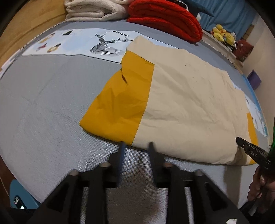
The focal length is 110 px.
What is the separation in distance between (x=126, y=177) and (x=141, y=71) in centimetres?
19.2

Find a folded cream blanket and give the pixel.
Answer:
(93,10)

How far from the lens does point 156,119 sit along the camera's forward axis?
0.161 m

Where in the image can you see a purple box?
(254, 79)

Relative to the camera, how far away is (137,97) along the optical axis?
0.163 metres

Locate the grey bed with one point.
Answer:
(43, 103)

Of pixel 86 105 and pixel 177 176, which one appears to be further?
pixel 86 105

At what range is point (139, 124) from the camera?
15.5 cm

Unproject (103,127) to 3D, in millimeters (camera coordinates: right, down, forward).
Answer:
(-48, 15, 147)

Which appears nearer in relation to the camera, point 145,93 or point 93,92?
point 145,93

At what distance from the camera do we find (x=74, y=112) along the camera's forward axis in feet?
0.573

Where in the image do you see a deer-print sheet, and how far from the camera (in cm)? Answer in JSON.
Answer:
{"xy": [103, 45], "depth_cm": 31.1}

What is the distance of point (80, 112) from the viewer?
0.585 ft

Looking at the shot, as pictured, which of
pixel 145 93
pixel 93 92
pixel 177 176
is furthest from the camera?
pixel 93 92

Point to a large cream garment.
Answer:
[189, 103]

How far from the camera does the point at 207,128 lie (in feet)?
0.544

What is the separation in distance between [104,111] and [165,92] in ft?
0.365

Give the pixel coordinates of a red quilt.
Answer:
(164, 15)

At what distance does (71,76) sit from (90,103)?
0.349 ft

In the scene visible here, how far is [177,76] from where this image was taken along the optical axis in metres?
0.212

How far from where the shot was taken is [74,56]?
0.255 metres

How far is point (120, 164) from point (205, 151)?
0.511ft

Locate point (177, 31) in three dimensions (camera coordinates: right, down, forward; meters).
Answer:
(0.291, -0.609, 0.528)
